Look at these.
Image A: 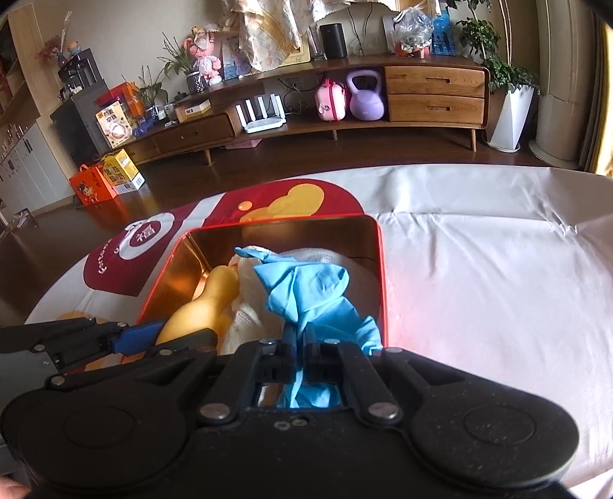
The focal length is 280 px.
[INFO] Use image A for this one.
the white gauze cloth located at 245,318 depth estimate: 154 millimeters.
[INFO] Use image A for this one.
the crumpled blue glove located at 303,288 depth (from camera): 149 millimeters.
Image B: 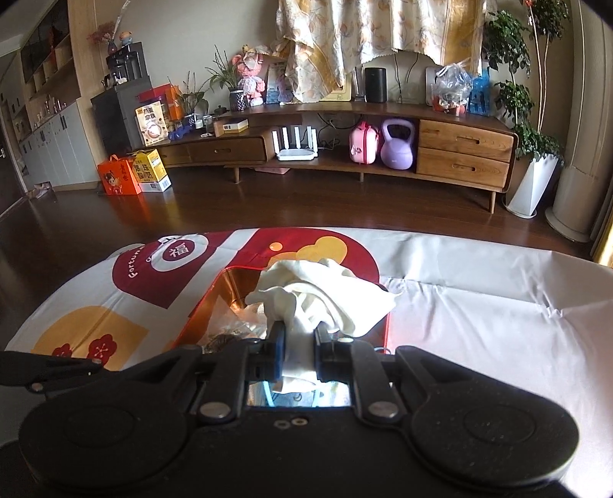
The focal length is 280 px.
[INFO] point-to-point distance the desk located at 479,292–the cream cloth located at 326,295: 275 millimeters.
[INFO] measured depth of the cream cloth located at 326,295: 138 millimeters.
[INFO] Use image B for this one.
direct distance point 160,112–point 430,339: 2168 millimeters.
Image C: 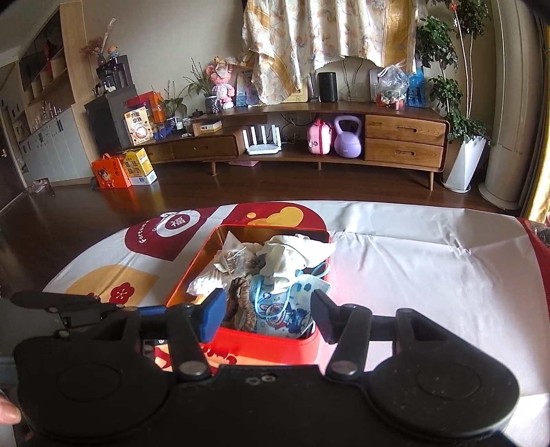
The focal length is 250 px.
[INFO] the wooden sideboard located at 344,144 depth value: 1411 millimeters.
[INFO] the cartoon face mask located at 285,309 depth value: 260 millimeters.
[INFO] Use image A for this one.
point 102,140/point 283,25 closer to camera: Point 283,25.
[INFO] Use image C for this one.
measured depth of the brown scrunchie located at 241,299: 284 millimeters.
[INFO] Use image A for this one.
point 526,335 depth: 170 millimeters.
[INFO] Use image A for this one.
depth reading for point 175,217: 397 millimeters.
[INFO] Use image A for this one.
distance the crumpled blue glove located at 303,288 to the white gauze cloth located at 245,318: 37 millimeters.
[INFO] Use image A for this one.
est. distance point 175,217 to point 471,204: 400 millimeters.
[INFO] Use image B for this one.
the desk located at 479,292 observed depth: 309 millimeters.
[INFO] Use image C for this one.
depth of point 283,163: 1853 millimeters.
